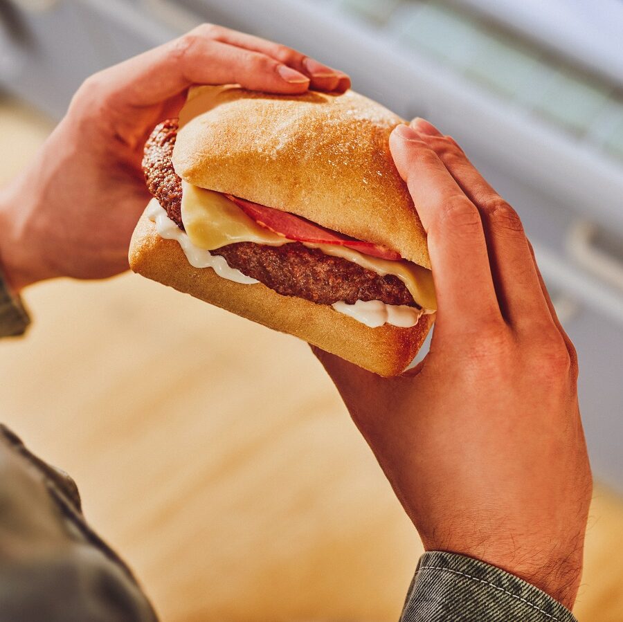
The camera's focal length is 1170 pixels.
I'd like to know the distance between the tomato slice at (307, 229) and the bottom bun at (278, 306). Tell me briefly.
The tomato slice at (307, 229) and the bottom bun at (278, 306) are 3.2 cm apart.
how far the beef patty at (273, 260) from the point at (519, 533)
Tell me briefly.
From the beef patty at (273, 260) to the point at (519, 533) it is 12.8 cm.
The beef patty is how far from the camera? Tell me briefly.
The depth of the beef patty is 42.0 cm.
